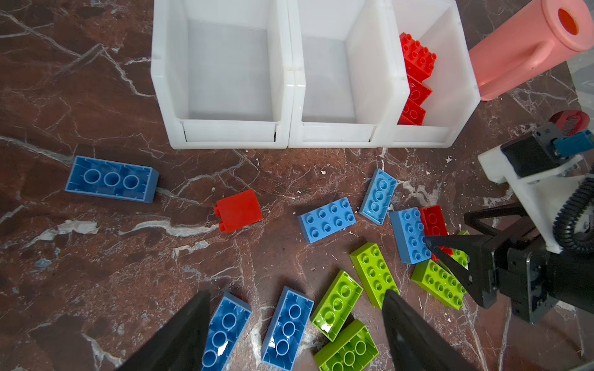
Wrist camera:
[INFO] the red-filled bin at x=418, y=136 forward separation from the jaw tips along the tool axis: 21cm
[INFO] required lateral move for the red-filled bin at x=418, y=136: right
[INFO] up-down alignment to the red-filled bin at x=418, y=136, tool frame: up 2cm
